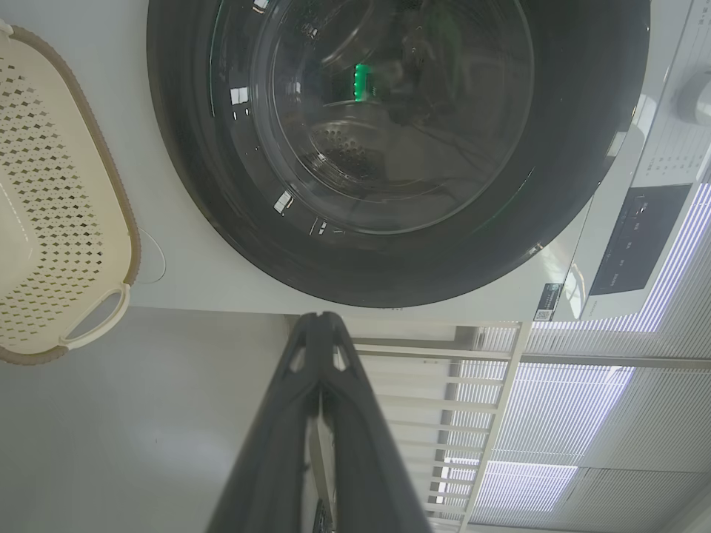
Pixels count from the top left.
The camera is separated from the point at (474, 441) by 77.3 in.
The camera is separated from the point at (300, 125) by 16.5 in.
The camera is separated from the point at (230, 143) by 14.8 in.
